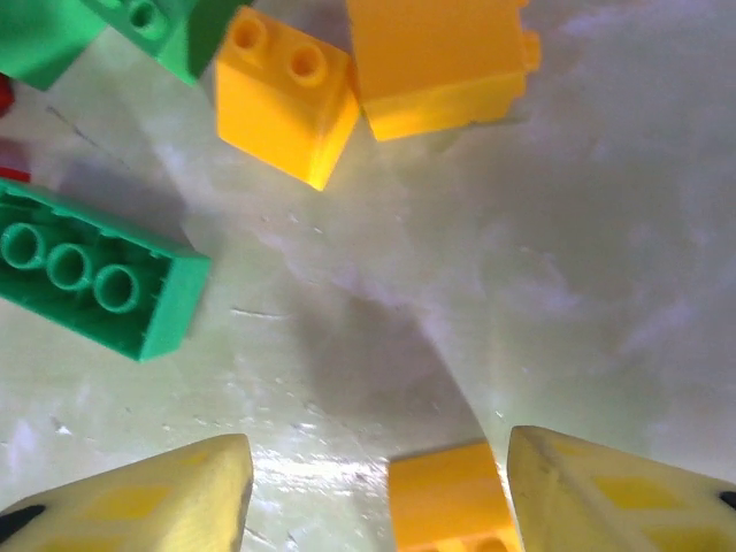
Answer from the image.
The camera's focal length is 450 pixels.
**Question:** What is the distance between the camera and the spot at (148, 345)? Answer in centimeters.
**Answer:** 12.2

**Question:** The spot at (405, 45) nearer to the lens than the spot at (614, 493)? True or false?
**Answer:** False.

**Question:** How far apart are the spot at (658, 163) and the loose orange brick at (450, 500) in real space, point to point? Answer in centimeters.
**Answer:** 11.1

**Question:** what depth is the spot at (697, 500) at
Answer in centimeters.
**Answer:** 6.1

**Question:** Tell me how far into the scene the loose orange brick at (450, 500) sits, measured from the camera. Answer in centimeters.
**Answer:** 12.2

